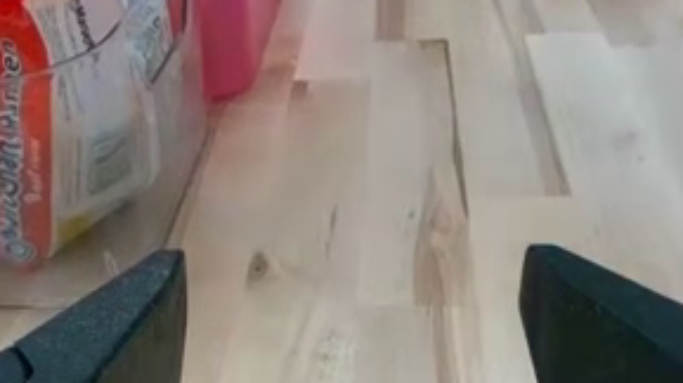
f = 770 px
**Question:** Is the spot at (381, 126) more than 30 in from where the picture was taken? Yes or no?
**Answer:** No.

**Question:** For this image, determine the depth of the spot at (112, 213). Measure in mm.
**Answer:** 333 mm.

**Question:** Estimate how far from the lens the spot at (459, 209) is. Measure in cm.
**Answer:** 32.8 cm.

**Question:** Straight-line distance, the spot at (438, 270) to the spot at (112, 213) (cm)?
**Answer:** 14.4 cm.

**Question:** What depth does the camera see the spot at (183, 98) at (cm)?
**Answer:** 33.6 cm.

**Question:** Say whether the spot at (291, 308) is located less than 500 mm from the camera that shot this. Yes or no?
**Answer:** Yes.

